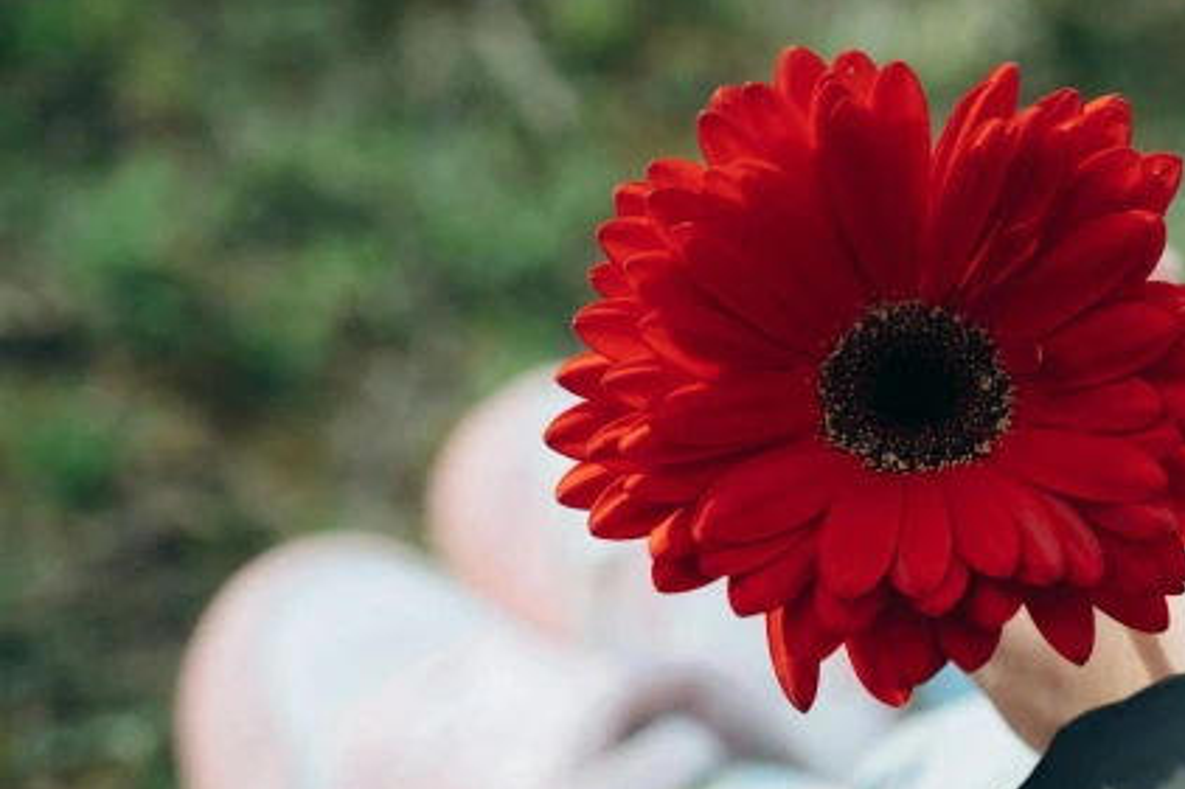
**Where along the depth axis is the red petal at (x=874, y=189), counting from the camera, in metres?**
0.483 m

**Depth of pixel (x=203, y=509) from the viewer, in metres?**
0.862 m

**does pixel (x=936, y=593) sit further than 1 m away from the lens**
No

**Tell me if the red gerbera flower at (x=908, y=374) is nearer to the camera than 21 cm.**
No

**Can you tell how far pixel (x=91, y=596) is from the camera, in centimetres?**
84.1 cm

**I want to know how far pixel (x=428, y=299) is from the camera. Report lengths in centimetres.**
91.8 cm

